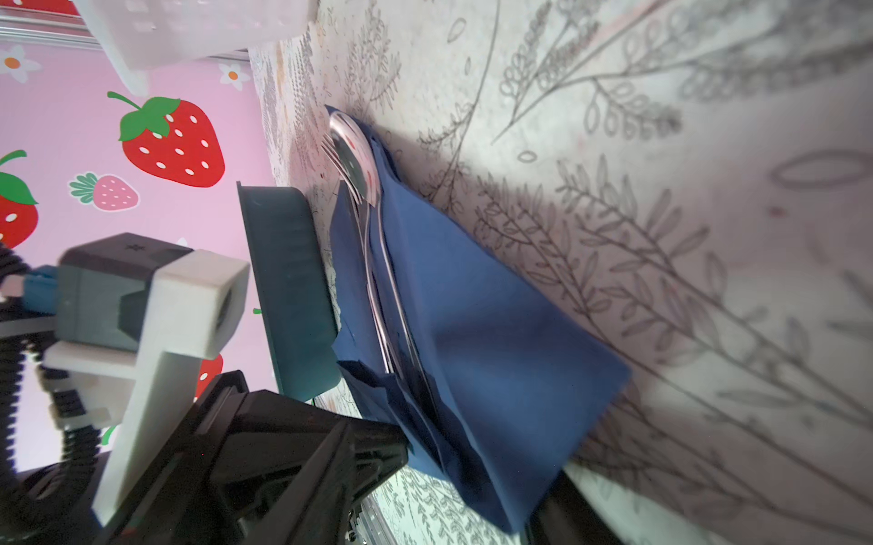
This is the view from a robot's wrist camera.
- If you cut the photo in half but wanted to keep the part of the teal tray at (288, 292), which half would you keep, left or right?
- left
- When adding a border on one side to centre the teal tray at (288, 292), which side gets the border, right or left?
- left
